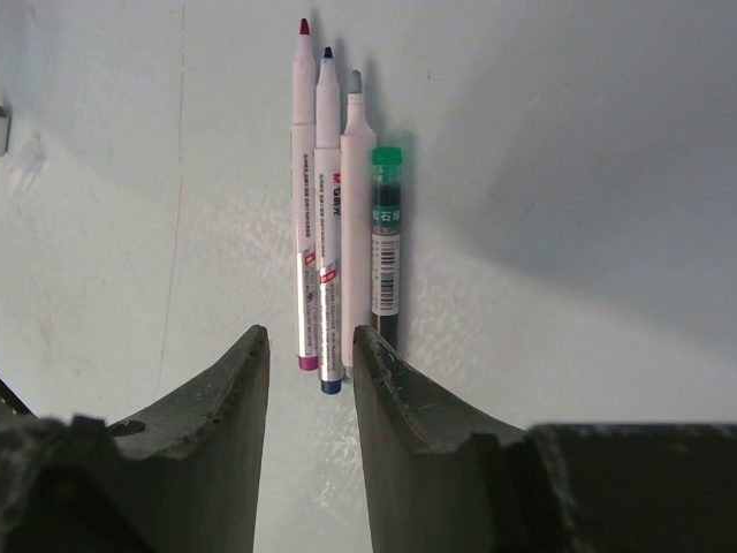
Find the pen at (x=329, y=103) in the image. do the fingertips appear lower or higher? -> lower
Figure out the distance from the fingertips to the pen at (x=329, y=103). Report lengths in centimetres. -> 8.0
